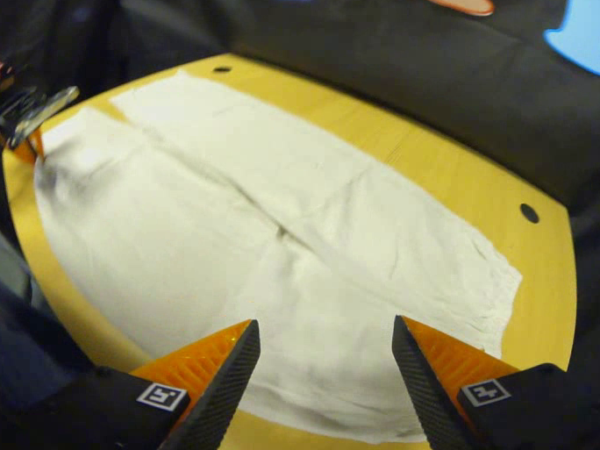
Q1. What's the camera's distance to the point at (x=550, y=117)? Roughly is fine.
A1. 13 in

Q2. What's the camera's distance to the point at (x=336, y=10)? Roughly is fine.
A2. 17 in

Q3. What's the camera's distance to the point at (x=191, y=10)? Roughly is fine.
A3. 21 in

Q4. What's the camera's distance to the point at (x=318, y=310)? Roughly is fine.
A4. 10 in

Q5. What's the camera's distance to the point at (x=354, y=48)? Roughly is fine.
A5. 18 in

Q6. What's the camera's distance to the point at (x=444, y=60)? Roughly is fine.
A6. 15 in

